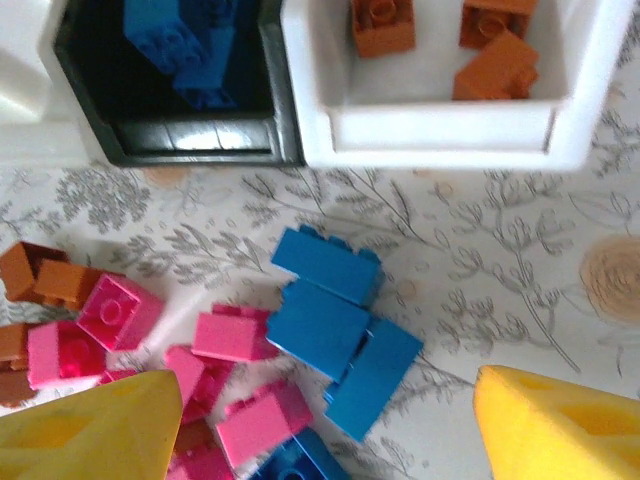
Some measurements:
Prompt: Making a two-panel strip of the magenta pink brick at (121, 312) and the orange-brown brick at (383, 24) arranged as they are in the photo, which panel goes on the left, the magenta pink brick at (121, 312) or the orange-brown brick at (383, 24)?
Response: The magenta pink brick

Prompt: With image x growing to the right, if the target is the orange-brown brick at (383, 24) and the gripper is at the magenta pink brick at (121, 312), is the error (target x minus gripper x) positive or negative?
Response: Positive

